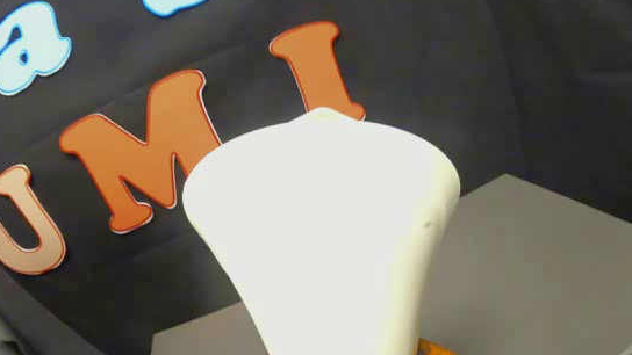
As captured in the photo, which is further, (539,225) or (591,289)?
(539,225)

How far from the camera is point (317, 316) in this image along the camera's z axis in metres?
0.104

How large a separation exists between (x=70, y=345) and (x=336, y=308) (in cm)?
35.2

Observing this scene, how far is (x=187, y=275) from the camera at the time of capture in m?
1.018

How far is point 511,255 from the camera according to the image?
381mm

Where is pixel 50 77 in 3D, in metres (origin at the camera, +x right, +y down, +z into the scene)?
(-0.671, -0.295, 0.753)

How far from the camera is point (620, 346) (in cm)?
20.0

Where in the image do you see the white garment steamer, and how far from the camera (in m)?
(327,274), 0.106 m

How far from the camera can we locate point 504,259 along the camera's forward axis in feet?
1.252

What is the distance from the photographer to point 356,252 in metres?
0.108

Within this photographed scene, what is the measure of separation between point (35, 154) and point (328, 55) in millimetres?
826

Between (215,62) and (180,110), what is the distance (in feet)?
0.523

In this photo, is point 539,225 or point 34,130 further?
point 34,130

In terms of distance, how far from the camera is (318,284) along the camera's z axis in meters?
0.106

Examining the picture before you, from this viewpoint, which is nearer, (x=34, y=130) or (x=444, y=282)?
(x=444, y=282)

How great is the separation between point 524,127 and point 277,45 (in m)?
0.799

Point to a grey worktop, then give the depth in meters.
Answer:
[559, 284], 0.304 meters

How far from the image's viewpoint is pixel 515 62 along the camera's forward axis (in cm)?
98.0

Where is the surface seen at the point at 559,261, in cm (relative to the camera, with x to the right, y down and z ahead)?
(25.7, 10.1, 33.5)
